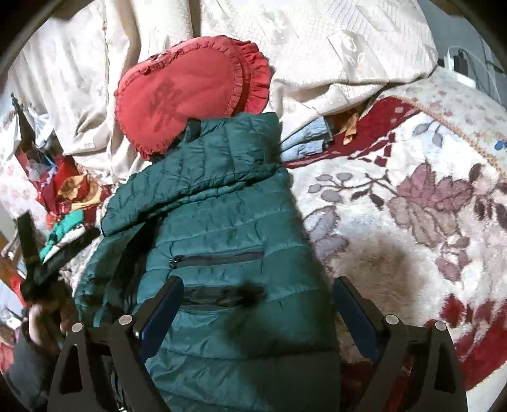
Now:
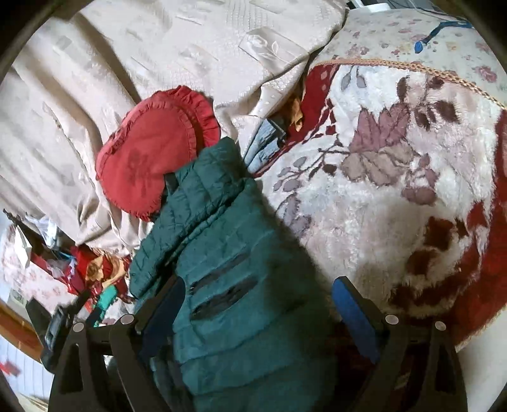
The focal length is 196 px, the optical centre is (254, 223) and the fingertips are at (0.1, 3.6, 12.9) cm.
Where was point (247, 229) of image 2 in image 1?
[270, 226]
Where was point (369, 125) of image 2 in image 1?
[425, 181]
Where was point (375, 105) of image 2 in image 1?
[441, 167]
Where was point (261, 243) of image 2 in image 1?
[284, 253]
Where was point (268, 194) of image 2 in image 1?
[300, 193]
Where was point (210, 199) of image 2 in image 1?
[233, 168]
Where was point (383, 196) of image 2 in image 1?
[420, 254]
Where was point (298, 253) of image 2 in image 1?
[324, 279]
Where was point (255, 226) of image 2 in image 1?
[282, 228]
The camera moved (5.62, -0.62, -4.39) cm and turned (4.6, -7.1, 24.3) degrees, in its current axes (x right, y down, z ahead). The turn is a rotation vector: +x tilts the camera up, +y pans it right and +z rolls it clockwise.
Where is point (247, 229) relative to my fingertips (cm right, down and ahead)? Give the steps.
Same point in image 1: (270, 226)
Lens distortion: small
Corrected for the turn = (270, 226) rotated by (-4.6, 7.1, -24.3) degrees = (297, 229)
Shift in x = 297 - 247 = 50 px
Pixels from centre = 297 - 254 = 43 px
Depth = (focal length * move right - pixels from centre * move ahead) / shift = (196 * 5.62 - 43 * (-4.39)) / 50 = (1101.52 - (-188.77)) / 50 = 1290.29 / 50 = 25.8 cm
Right of the camera = (x - centre x) * depth / focal length = (247 - 254) * 25.8 / 196 = -0.9 cm
Down from the camera = (y - centre y) * depth / focal length = (229 - 223) * 25.8 / 196 = 0.8 cm
Offset = (right, down, depth) - fingertips = (-0.9, 0.8, 25.8) - (0.1, 3.6, 12.9) = (-1.0, -2.8, 12.9) cm
Between the fingers? no
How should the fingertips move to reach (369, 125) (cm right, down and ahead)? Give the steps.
Same point in image 1: (425, 181)
Lens distortion: too large to triangulate
Estimated depth ~ 21.1 cm
Right of the camera ~ 15.8 cm
Down from the camera ~ -13.5 cm
Offset = (right, down, depth) - fingertips = (15.8, -13.5, 21.1) - (0.1, 3.6, 12.9) = (15.7, -17.1, 8.2) cm
Between the fingers? no
